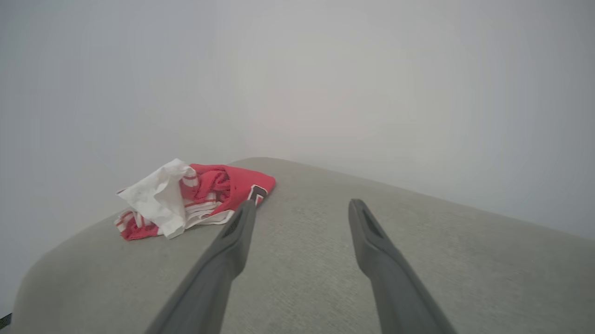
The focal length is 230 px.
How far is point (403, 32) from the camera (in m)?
0.42
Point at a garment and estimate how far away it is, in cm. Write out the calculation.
Position in the image: (187, 196)
Edge pixels: (183, 162), (201, 224)
Size in the image = √((201 − 183)² + (224 − 162)²) = 65 px
True size ≈ 9.6 cm
Depth = focal length × true size ÷ size in the image = 230 × 9.6 ÷ 65 = 34.0 cm
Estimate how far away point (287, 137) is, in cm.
71.5
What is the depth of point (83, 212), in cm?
75.6
